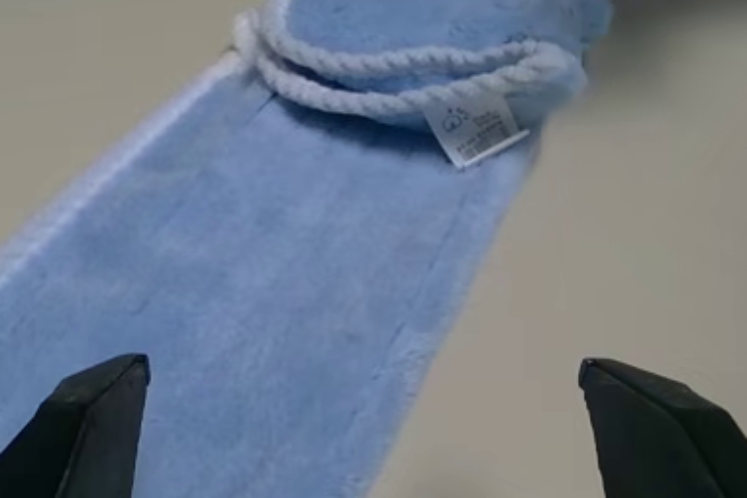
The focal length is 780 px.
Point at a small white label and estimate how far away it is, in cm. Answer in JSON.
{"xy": [475, 128], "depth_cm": 22.3}
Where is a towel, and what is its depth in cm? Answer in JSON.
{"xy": [283, 238], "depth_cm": 20.3}
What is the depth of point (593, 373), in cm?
11.5
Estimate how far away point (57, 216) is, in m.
0.205
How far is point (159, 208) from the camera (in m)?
0.207
